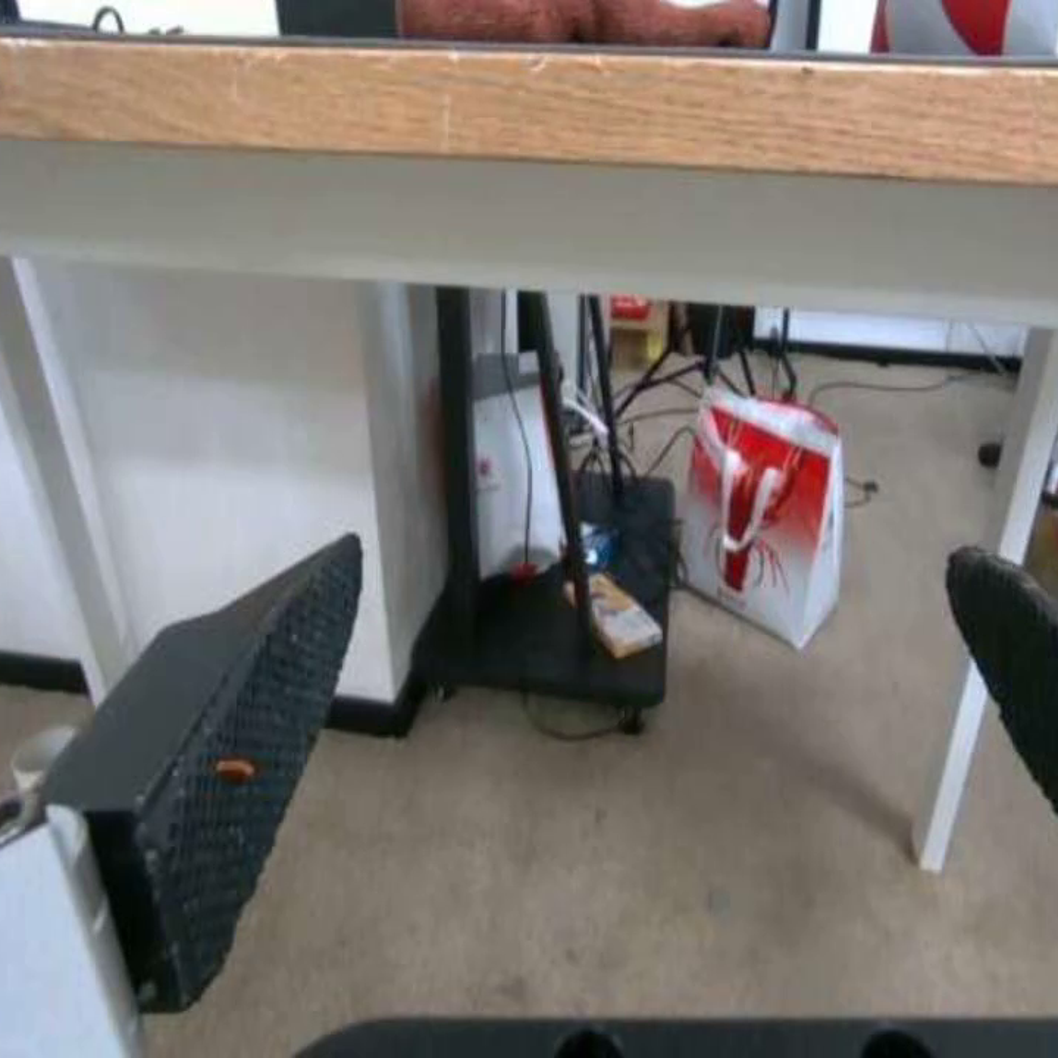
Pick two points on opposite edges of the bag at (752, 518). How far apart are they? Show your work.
Actual size ≈ 31.5 cm
Edges: (684, 509), (841, 530)
Size in pixels = √((841 − 684)² + (530 − 509)²) = 158 px
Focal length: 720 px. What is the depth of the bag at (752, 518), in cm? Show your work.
Distance from the camera = focal length × actual size / size in pixels = 720 × 31.5 / 158 = 143.5 cm
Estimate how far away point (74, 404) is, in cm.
102.4
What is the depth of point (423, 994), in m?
0.837
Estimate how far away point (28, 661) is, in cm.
119.7
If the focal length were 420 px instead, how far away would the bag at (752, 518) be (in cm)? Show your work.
Distance from the camera = focal length × actual size / size in pixels = 420 × 31.5 / 158 = 83.7 cm
